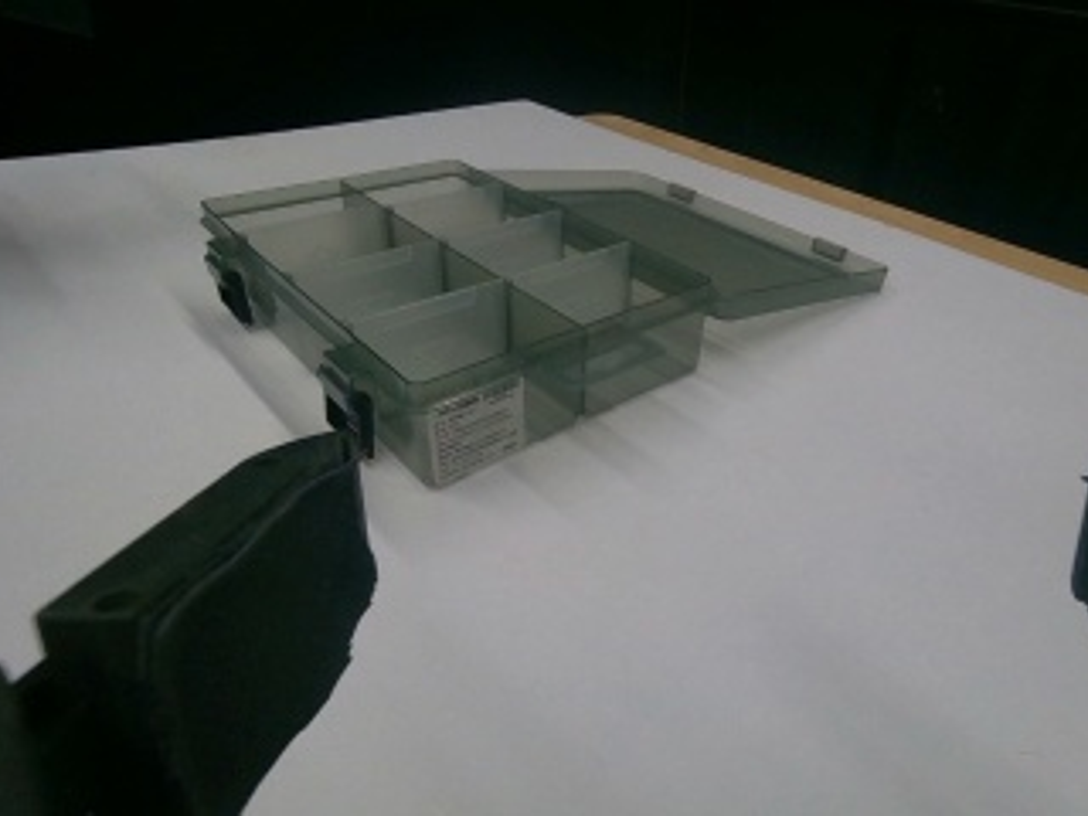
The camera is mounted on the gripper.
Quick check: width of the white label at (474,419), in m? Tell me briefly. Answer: Around 0.033 m, I'd say.
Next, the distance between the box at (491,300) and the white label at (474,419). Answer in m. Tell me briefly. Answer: approx 0.062 m
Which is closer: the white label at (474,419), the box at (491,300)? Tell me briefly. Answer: The white label, I think.
